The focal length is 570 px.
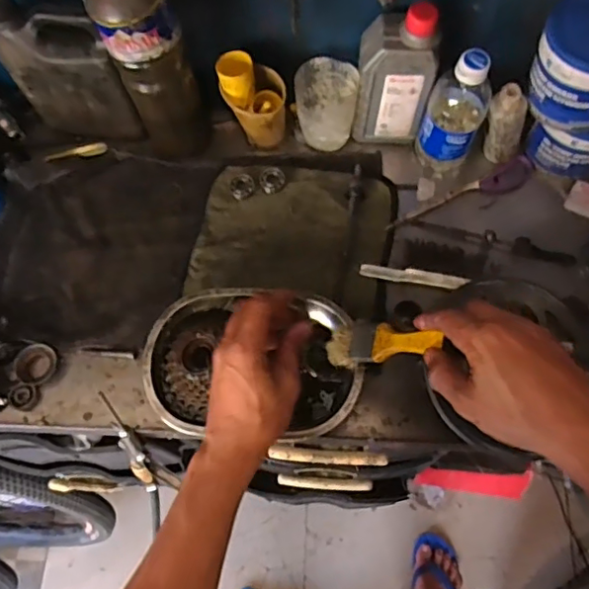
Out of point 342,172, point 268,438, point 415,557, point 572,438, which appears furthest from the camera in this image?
point 415,557

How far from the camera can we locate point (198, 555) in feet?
1.313

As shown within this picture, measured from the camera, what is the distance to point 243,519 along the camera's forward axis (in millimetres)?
1325

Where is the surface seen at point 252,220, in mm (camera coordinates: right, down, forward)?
(-50, -88, 685)

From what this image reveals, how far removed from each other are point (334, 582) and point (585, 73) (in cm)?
117.0

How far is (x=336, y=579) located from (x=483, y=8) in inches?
46.73

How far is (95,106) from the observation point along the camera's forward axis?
0.662 m

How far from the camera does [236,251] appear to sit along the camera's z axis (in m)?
0.670

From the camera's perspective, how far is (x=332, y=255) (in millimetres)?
664

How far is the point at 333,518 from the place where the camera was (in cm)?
134.1

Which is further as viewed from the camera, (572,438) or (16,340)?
(16,340)

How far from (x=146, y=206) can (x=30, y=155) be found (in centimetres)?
17.0

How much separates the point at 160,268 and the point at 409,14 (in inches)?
14.98

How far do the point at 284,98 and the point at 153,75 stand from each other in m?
0.145

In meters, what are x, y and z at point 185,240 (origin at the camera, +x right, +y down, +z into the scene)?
(-0.129, -0.063, 0.677)

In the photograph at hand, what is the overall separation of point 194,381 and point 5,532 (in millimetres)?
1032

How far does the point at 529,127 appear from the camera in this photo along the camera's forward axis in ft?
2.196

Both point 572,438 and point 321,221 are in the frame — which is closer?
point 572,438

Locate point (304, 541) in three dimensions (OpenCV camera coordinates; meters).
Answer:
(0.024, 0.572, 1.333)

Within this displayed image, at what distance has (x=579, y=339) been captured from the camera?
58.2cm

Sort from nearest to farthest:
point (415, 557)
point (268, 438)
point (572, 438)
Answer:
point (572, 438), point (268, 438), point (415, 557)

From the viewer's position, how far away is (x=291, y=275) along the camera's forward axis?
0.658 metres

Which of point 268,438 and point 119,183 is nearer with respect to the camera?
point 268,438
